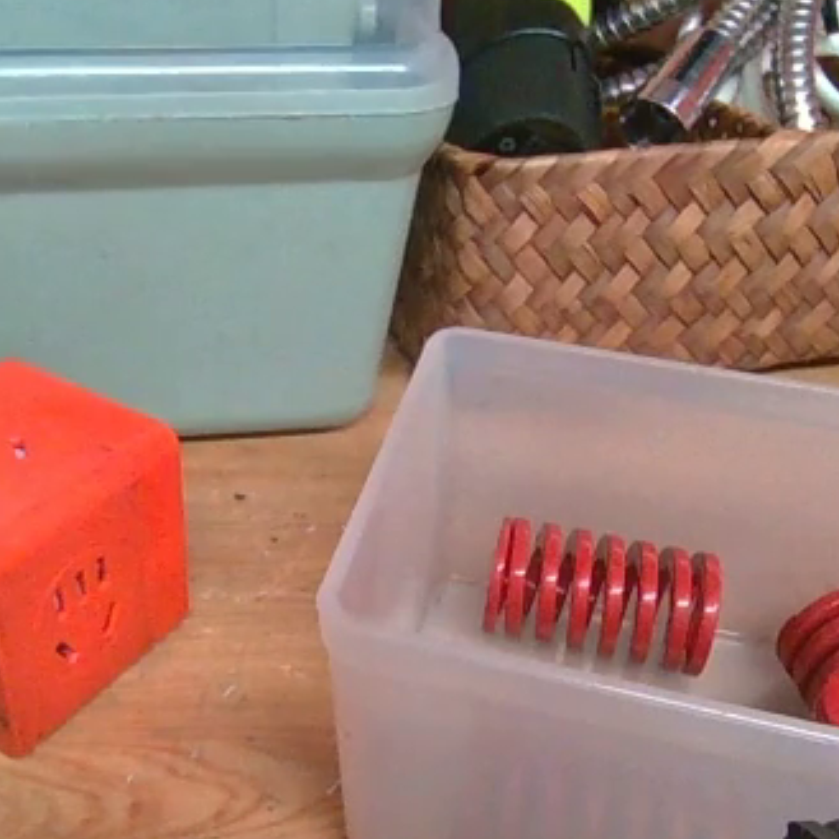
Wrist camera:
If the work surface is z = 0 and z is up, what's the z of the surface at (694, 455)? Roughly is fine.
5 centimeters
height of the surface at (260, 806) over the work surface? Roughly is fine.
0 centimeters
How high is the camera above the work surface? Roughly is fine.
18 centimeters
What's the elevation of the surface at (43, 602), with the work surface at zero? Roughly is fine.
4 centimeters
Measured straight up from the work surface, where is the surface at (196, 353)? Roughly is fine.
4 centimeters
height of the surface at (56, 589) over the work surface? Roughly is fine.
4 centimeters
